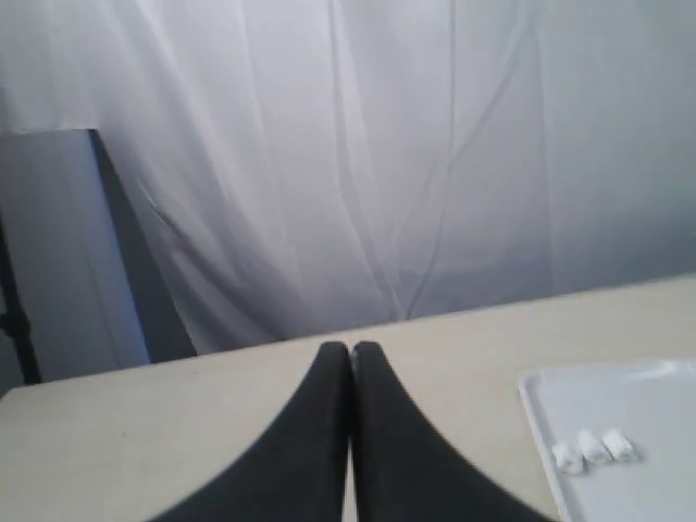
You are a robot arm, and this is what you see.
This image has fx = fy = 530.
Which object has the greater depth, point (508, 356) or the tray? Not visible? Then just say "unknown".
point (508, 356)
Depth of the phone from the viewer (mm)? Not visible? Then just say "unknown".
unknown
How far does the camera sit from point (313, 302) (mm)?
854
